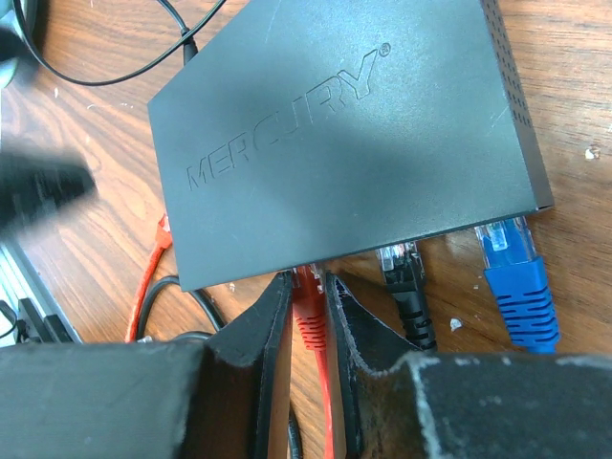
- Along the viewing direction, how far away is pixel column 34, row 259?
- Somewhere near 45.7 cm.
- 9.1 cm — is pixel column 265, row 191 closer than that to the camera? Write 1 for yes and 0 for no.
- 0
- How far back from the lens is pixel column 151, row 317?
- 26.3 cm, roughly.
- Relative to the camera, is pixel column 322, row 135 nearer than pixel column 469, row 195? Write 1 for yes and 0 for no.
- 0
